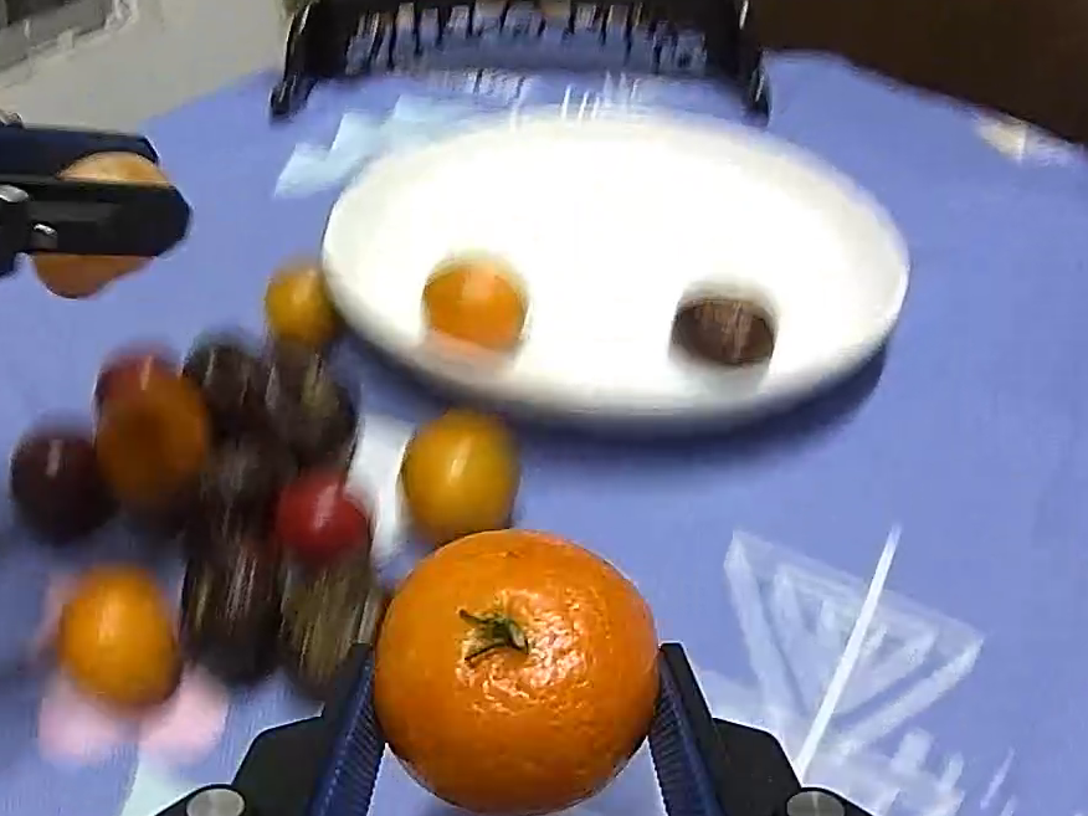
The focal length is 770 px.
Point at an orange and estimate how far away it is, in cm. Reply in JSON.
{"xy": [514, 672], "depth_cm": 10.1}
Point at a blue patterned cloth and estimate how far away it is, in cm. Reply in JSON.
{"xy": [1072, 494], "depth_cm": 23.6}
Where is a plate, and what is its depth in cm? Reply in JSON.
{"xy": [836, 245], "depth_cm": 33.4}
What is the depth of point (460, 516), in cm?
22.0
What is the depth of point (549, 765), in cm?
10.1
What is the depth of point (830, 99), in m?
0.545
